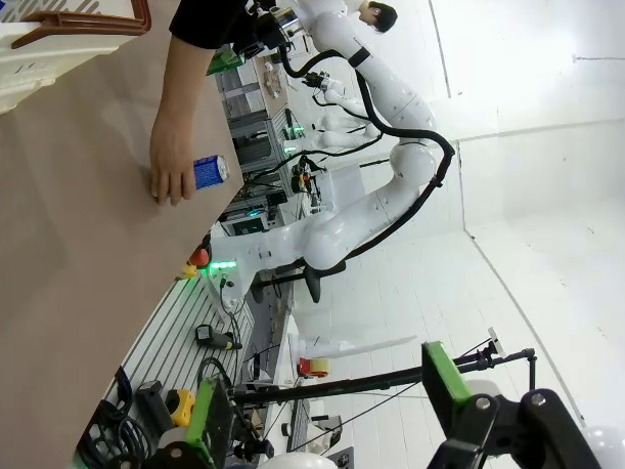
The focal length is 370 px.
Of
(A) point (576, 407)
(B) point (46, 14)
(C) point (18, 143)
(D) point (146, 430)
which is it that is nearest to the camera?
(B) point (46, 14)

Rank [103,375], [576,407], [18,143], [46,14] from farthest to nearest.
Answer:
[576,407], [103,375], [18,143], [46,14]

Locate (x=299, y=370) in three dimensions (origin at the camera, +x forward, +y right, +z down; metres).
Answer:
(1.316, -0.048, 0.503)

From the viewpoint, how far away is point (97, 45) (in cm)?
24.4

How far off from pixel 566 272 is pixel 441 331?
5.435ft

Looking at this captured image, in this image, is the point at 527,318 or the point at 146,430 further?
the point at 527,318

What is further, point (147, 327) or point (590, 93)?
point (590, 93)

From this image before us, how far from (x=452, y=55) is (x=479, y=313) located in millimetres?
2885

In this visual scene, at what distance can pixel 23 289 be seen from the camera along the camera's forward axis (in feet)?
1.01

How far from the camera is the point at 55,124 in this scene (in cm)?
39.5

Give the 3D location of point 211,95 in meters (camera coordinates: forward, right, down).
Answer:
(1.071, -0.312, -0.433)

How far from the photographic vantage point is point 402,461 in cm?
217.5

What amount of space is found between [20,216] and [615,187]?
6315 millimetres

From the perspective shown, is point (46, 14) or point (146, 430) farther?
point (146, 430)

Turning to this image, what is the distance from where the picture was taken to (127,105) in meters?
0.60

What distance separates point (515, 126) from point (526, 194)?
0.97m

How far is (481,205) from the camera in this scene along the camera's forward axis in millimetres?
4606

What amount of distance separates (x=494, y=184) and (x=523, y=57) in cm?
170.7

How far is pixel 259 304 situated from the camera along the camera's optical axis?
3.37 meters

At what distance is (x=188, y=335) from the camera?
90.9 centimetres

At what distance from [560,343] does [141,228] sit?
3.39m

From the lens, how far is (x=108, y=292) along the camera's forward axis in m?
0.47

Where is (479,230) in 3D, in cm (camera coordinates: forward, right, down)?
(463.4, 223.3, -5.8)
